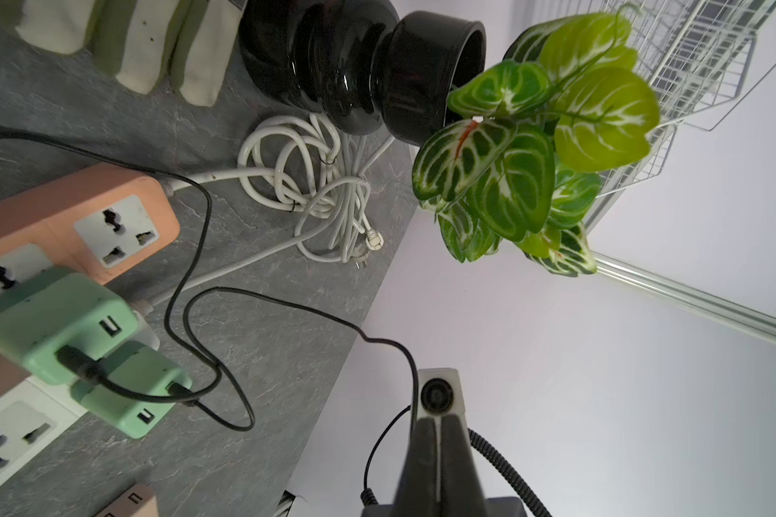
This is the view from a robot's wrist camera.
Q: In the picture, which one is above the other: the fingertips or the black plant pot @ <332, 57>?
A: The black plant pot @ <332, 57> appears above the fingertips in the picture.
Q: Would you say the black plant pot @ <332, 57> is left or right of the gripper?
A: Should be left.
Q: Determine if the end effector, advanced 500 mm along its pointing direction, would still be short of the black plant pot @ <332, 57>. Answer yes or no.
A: no
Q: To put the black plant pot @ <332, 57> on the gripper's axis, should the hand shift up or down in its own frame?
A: The gripper should go up.
